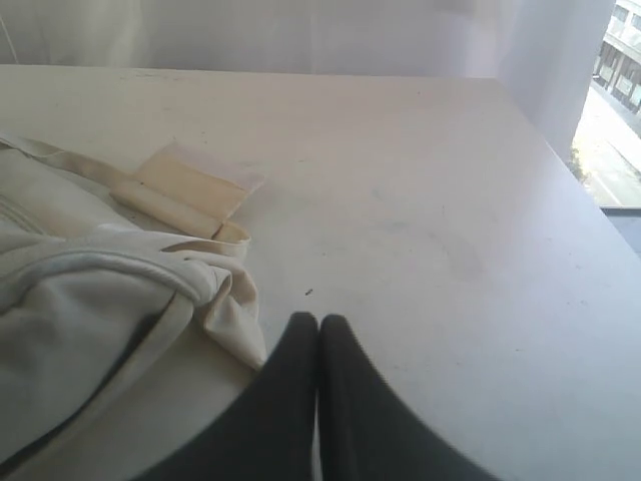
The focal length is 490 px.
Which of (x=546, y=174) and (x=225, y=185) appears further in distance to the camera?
(x=546, y=174)

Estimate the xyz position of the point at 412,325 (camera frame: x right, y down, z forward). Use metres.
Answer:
(0.062, 0.070, 0.329)

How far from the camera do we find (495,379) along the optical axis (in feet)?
0.976

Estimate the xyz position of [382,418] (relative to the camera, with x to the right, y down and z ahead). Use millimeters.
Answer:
(9, 30, 75)

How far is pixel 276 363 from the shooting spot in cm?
9.1

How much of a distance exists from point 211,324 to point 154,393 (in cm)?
5.0

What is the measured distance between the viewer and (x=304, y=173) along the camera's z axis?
48.4cm

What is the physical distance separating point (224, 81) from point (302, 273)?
1.303ft

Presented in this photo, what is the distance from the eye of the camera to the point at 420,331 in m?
0.325

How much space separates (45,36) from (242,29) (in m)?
0.289

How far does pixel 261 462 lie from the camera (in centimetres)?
6.1

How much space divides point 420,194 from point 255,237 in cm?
16.0

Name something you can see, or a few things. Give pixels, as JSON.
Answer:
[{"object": "window", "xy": [630, 72]}]

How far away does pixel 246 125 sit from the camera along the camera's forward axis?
1.858ft

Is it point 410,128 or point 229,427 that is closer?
point 229,427

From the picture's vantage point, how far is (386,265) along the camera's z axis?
0.377 metres

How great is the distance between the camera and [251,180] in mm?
462
